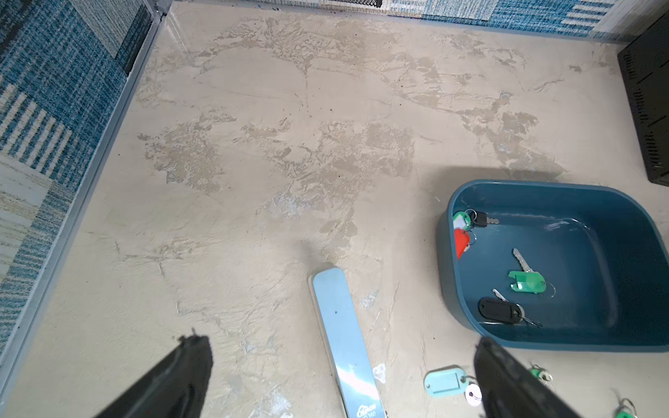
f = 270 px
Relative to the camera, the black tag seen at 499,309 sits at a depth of 12.8in.
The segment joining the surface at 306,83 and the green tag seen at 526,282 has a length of 15.9in.
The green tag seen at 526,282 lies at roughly 13.2in from the camera.
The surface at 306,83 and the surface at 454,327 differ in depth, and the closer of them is the surface at 454,327.
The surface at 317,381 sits 11.9in from the camera.
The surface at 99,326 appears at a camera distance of 12.3in.
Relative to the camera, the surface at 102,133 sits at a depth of 17.2in.
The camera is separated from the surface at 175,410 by 3.2in.
